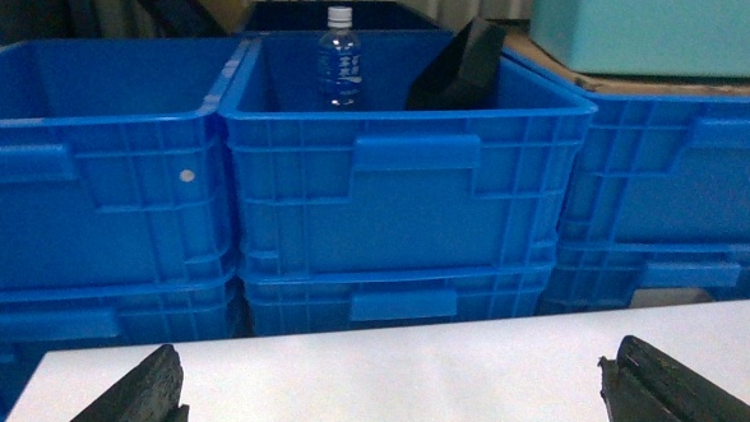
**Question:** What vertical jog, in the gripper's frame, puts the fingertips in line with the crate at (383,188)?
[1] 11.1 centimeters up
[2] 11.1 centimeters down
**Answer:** 2

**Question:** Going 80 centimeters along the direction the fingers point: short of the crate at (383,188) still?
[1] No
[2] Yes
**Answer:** 1

